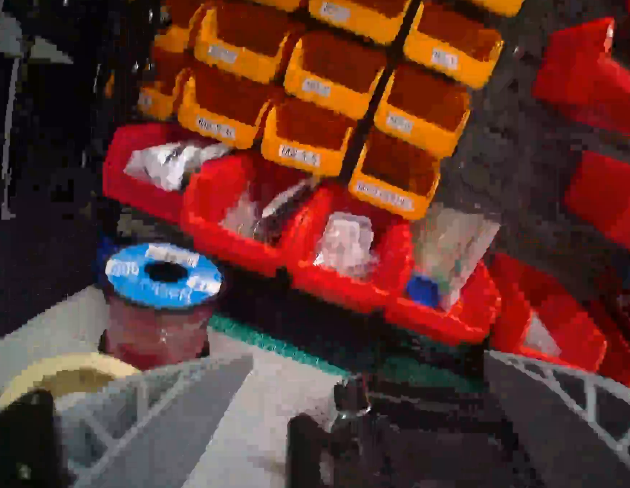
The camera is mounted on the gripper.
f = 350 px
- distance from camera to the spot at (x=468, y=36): 0.348 m
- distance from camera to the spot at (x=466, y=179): 0.438 m
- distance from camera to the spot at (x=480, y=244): 0.339 m
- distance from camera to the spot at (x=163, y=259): 0.282 m
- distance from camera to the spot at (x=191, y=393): 0.083 m
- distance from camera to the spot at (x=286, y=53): 0.387 m
